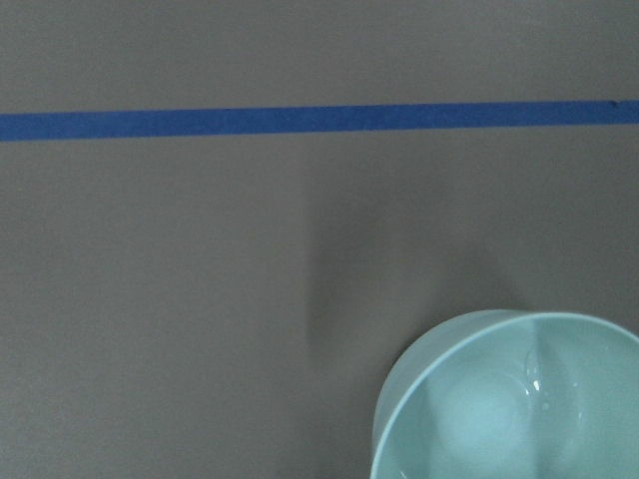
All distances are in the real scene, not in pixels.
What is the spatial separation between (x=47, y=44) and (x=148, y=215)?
0.072 metres

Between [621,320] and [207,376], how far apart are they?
0.185 metres

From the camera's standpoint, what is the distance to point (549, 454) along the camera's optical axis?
0.664 feet

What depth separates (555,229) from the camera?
0.200 metres

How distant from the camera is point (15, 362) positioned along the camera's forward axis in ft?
0.603

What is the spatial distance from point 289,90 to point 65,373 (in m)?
0.145

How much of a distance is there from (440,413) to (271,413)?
0.073 metres

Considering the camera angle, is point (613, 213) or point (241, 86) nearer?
point (241, 86)

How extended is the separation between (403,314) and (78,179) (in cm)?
14.1

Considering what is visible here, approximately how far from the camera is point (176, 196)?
7.18 inches

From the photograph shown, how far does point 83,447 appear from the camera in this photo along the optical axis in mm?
190

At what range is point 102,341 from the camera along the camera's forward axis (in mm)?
186

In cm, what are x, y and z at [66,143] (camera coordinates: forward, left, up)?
(17.6, 9.6, 3.7)

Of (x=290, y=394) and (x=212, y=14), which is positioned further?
(x=290, y=394)

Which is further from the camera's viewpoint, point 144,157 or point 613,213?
point 613,213

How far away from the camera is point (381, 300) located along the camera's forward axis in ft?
0.642

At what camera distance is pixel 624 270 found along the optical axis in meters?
0.206

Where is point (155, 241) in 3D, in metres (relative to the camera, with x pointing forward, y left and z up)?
(0.184, 0.065, 0.000)

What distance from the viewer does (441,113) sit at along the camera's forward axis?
18.9cm

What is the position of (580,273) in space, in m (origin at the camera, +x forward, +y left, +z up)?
(0.204, -0.115, -0.014)

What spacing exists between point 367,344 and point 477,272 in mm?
56
